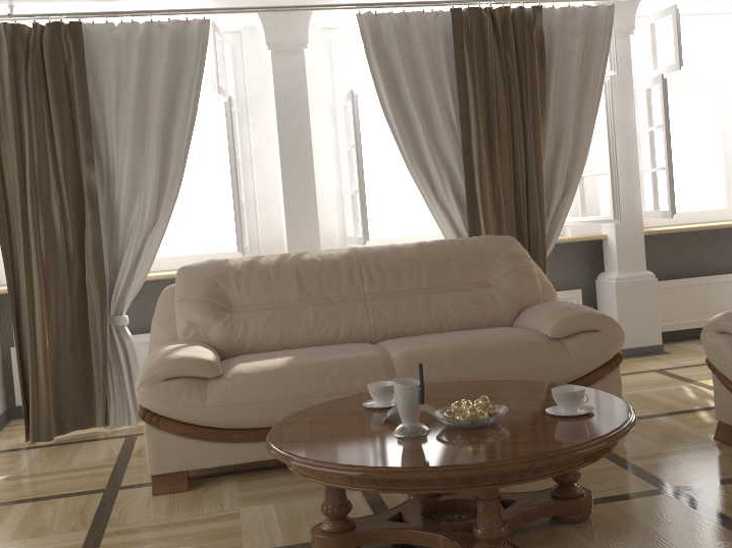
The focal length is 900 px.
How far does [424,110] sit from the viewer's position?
5223mm

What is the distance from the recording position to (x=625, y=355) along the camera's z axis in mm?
5799

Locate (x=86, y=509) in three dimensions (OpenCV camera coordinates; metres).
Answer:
(-1.09, 0.92, 3.59)

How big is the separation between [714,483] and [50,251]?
3.42m

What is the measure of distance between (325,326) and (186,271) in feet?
2.43

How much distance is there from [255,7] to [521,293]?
83.7 inches

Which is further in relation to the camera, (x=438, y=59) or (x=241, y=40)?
(x=241, y=40)

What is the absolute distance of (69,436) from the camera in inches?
194

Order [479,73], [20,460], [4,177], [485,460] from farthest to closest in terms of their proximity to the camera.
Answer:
[479,73]
[4,177]
[20,460]
[485,460]

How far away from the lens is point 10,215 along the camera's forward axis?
4813 mm

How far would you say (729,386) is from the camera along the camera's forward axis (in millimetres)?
3594

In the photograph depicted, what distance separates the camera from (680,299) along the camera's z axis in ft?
20.3

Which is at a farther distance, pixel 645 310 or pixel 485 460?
pixel 645 310

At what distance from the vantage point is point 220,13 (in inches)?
195

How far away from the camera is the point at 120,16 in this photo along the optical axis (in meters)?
4.87

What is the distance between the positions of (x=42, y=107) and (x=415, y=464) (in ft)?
10.9

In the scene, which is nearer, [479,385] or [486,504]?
[486,504]

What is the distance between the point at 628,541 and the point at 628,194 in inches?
136

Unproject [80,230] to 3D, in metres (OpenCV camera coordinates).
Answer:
(-1.53, -0.23, 4.89)

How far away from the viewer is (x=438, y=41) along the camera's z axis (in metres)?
5.18

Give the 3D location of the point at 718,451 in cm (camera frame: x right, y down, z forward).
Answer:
(141, 71, 359)

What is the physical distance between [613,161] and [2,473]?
384 cm

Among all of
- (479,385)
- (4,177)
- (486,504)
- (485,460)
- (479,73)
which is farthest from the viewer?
(479,73)
